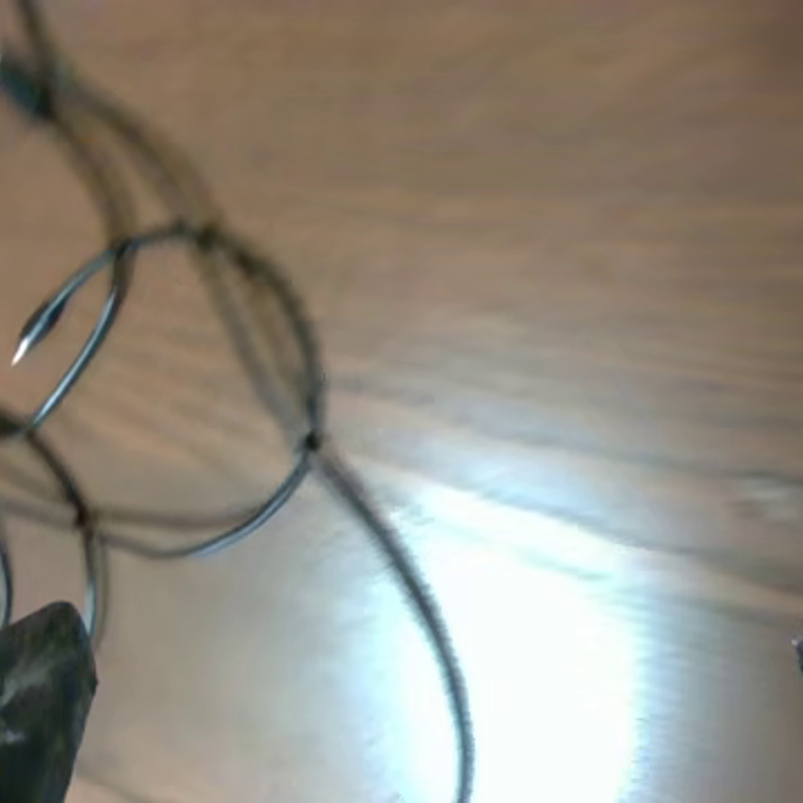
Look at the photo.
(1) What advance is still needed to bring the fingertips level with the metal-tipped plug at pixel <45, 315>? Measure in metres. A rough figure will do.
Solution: 0.25
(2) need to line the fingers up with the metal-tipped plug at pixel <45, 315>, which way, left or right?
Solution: left
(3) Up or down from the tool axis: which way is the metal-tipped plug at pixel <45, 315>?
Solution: down
